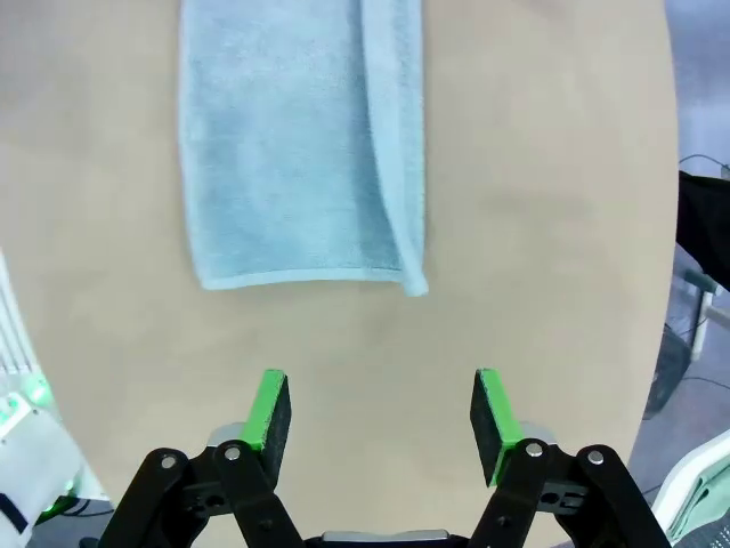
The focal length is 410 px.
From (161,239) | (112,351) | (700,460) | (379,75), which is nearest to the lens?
(379,75)

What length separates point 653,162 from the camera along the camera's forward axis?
11.04 inches

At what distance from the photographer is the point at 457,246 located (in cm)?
28.8

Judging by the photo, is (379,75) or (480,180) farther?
(480,180)

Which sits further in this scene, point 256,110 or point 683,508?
point 683,508

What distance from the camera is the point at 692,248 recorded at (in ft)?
2.55

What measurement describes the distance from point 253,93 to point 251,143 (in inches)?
1.32

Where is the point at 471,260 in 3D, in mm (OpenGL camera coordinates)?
(75, 15, -293)

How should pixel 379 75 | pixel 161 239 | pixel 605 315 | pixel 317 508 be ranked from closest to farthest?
1. pixel 379 75
2. pixel 161 239
3. pixel 605 315
4. pixel 317 508

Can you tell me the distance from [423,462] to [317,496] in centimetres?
10.5

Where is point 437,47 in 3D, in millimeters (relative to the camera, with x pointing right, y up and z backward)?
(47, 156, -243)

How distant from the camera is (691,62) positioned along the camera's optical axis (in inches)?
42.05

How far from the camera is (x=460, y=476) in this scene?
0.36 metres

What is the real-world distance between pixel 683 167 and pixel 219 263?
164.4 cm

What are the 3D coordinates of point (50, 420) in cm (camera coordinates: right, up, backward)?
(-44.6, -19.6, -43.7)

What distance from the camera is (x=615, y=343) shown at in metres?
0.33

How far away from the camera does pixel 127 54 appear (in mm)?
222

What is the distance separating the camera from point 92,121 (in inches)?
9.23

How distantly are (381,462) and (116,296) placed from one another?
0.26 m

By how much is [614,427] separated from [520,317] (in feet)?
0.66

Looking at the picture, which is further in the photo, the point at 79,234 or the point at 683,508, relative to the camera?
the point at 683,508

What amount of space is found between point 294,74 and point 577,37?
211 millimetres

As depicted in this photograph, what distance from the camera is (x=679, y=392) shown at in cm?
152.4
